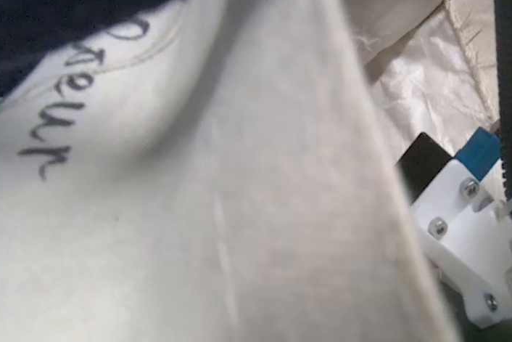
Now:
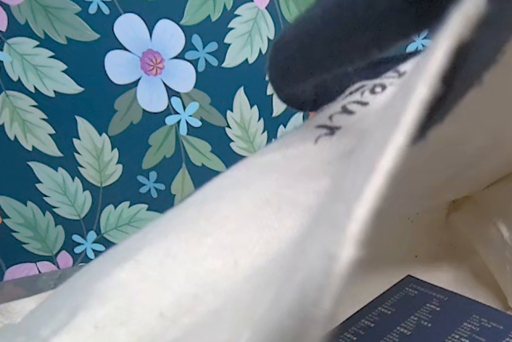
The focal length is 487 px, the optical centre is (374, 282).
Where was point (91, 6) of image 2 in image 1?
out of view
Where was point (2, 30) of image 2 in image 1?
out of view
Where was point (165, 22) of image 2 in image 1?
out of view
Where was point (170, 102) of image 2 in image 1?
out of view
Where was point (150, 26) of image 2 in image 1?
out of view
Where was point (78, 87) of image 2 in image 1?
out of view
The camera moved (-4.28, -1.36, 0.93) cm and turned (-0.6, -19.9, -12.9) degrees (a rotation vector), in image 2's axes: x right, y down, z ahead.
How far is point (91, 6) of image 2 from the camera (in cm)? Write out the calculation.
Match in image 1: out of view, so can't triangulate
Depth ≈ 47.4 cm
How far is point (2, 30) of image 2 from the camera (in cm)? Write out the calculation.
Match in image 1: out of view, so can't triangulate
Depth ≈ 46.5 cm
